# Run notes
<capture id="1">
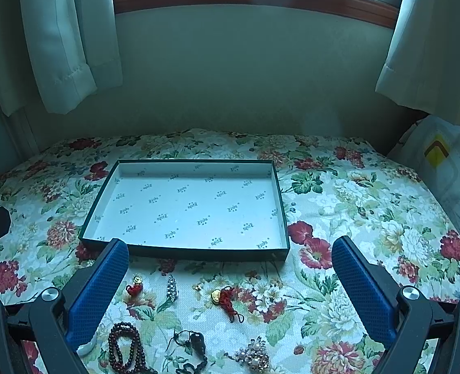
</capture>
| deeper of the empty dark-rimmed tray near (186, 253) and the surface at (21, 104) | The surface at (21, 104) |
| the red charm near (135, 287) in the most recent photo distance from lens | 31.8 cm |
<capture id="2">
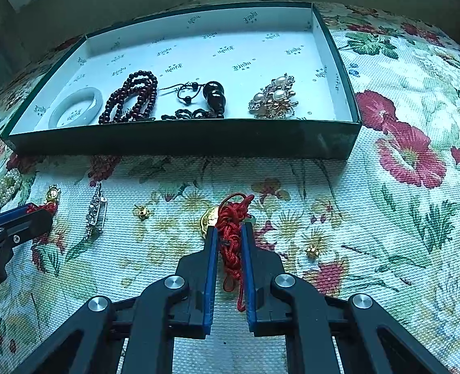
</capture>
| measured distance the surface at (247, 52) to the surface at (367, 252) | 21.6 cm |
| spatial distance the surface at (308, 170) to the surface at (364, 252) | 6.2 cm |
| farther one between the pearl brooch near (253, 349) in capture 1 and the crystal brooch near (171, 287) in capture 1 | The crystal brooch |
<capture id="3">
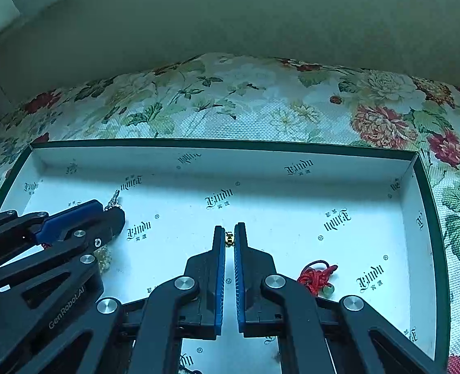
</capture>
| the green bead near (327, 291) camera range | 12.2 cm |
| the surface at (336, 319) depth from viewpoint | 6.8 cm |
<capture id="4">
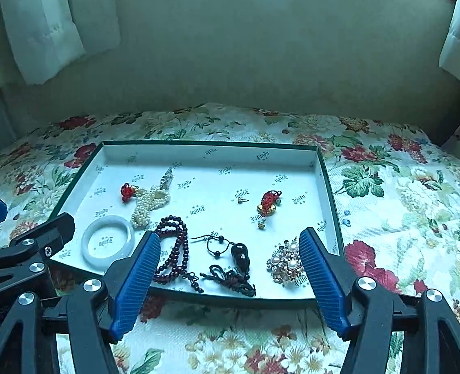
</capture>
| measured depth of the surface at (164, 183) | 33.0 cm |
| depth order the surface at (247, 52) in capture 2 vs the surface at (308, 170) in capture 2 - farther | The surface at (247, 52) in capture 2 |
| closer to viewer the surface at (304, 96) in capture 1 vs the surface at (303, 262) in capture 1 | The surface at (303, 262) in capture 1 |
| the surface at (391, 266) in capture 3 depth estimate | 12.2 cm |
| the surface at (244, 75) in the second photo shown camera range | 21.0 cm |
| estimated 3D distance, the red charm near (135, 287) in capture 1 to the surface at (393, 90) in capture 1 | 67.5 cm |
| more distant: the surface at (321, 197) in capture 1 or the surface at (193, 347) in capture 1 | The surface at (321, 197) in capture 1 |
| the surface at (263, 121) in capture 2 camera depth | 13.1 cm |
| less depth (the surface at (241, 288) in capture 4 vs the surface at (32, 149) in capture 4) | The surface at (241, 288) in capture 4 |
